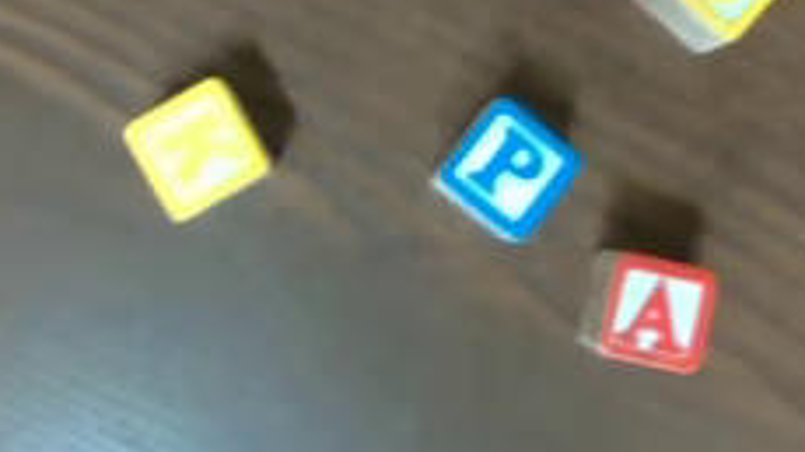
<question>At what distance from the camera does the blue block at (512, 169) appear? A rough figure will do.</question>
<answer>0.32m</answer>
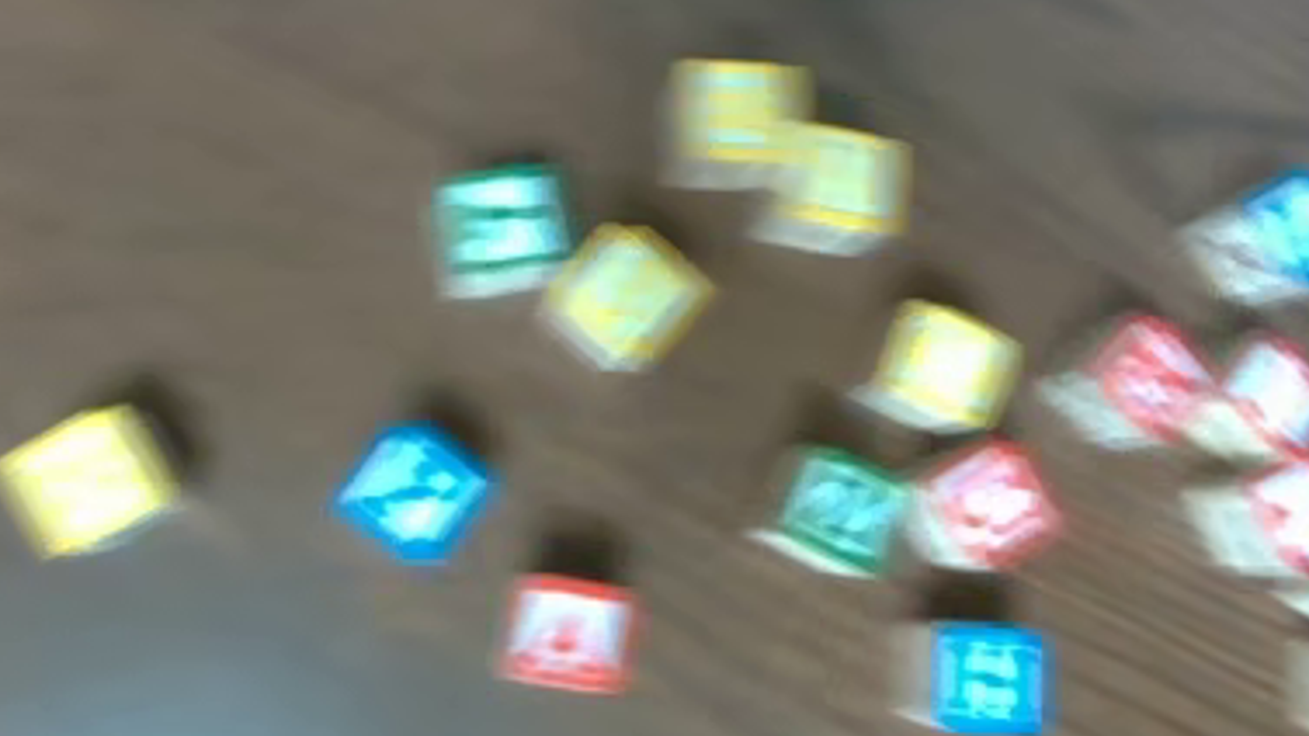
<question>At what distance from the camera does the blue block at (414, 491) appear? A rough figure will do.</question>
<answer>0.32m</answer>
